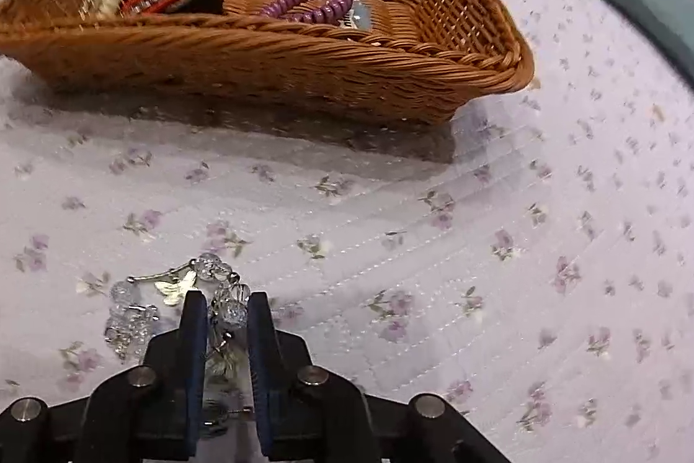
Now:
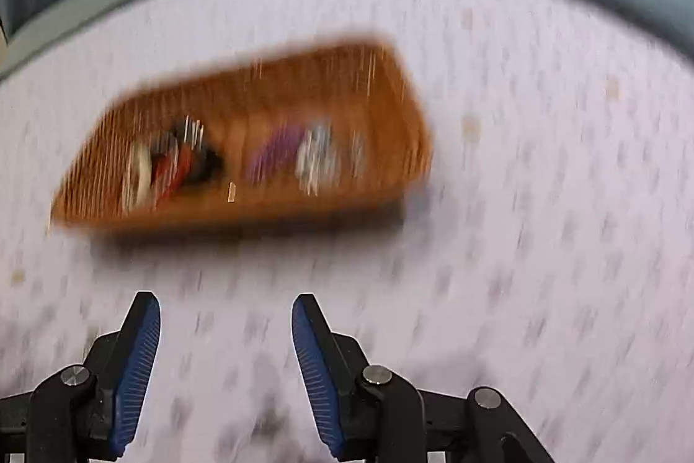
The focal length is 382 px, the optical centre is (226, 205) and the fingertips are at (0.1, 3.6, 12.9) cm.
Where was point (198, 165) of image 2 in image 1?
out of view
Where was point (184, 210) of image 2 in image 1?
[155, 31]
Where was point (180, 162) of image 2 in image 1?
out of view
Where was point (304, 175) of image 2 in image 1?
[335, 29]
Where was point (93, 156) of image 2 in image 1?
out of view
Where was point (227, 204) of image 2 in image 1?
[220, 33]
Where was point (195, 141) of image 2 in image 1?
out of view
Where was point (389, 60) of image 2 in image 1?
out of view
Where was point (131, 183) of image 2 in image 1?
[91, 6]
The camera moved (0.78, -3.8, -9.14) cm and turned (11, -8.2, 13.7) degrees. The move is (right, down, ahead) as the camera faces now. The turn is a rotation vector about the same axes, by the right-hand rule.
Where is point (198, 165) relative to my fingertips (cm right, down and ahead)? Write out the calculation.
Match in image 1: out of view, so can't triangulate
Estimated depth: about 29.5 cm
Right of the camera = (x - centre x) * depth / focal length = (198 - 226) * 29.5 / 382 = -2.2 cm
Down from the camera = (y - centre y) * depth / focal length = (165 - 205) * 29.5 / 382 = -3.1 cm
From the fingertips = (right, down, depth) - fingertips = (-2.2, -3.1, 29.5) - (0.1, 3.6, 12.9) = (-2.3, -6.7, 16.6) cm
If I closed now, would that point be between the fingertips? no
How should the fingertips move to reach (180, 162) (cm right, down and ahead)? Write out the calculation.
Match in image 1: out of view, so can't triangulate
Estimated depth: about 30.4 cm
Right of the camera = (x - centre x) * depth / focal length = (180 - 226) * 30.4 / 382 = -3.7 cm
Down from the camera = (y - centre y) * depth / focal length = (162 - 205) * 30.4 / 382 = -3.4 cm
From the fingertips = (right, down, depth) - fingertips = (-3.7, -3.4, 30.4) - (0.1, 3.6, 12.9) = (-3.8, -7.0, 17.5) cm
If I closed now, would that point be between the fingertips? no
